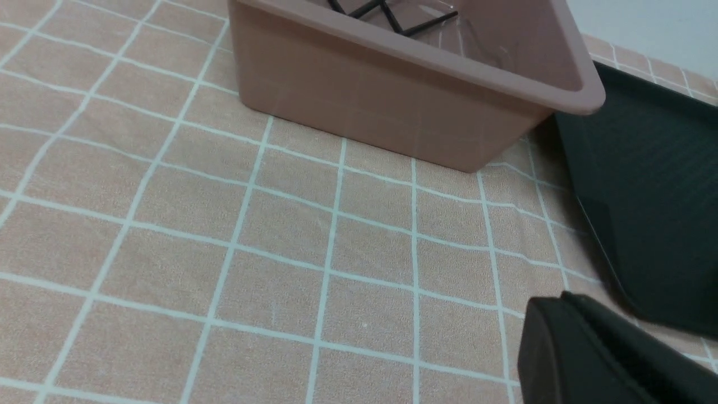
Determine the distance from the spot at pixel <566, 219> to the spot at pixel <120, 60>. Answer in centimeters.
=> 30.0 cm
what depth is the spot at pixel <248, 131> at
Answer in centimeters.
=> 29.9 cm
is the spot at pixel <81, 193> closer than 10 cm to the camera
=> No
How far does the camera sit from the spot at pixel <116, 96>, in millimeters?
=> 284 mm
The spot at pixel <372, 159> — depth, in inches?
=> 12.5 in
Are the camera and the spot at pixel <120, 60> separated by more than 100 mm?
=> Yes
